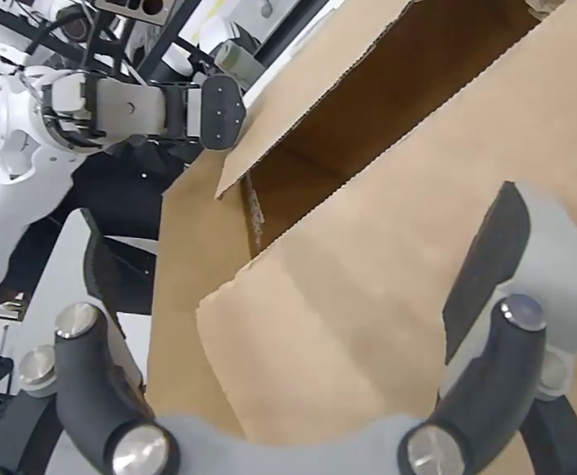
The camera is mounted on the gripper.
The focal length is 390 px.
Between the spot at pixel (411,431) and the spot at pixel (297,185), the one closer to the camera is the spot at pixel (411,431).
Seen from the camera, the spot at pixel (142,95) lies at a depth of 0.296 m.
From the lens, the spot at pixel (72,241) is about 0.104 m away.
The camera depth at the spot at pixel (502,295) is 0.076 m.
